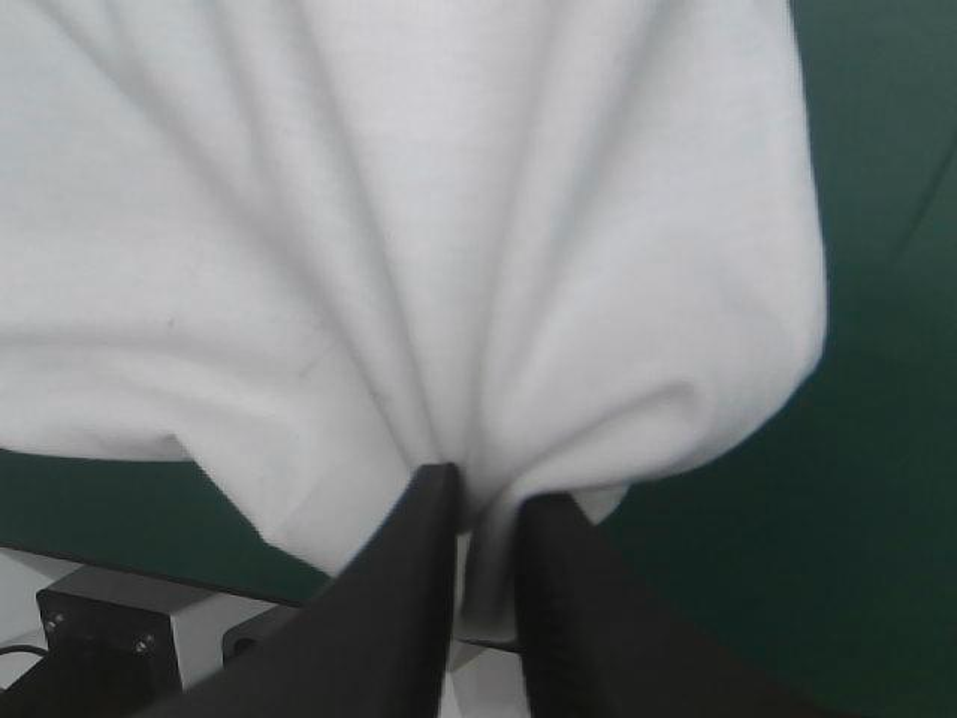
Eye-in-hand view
Q1. Give the straight-line distance between the T-shirt at x=417, y=226 and the tool tip.
A1. The gap from the gripper tips to the T-shirt at x=417, y=226 is around 52 millimetres.

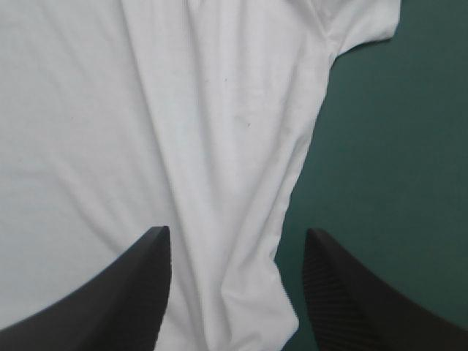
Q2. Give the straight-line distance between the T-shirt at x=146, y=146 and the tool tip.
A2. The gap from the gripper tips to the T-shirt at x=146, y=146 is around 254 millimetres.

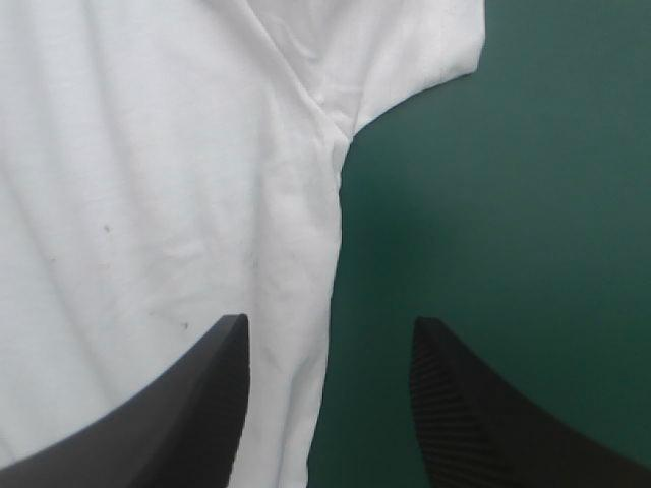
Q3. Give the straight-line distance between the T-shirt at x=154, y=153 and the tool tip.
A3. The gap from the gripper tips to the T-shirt at x=154, y=153 is around 129 millimetres.

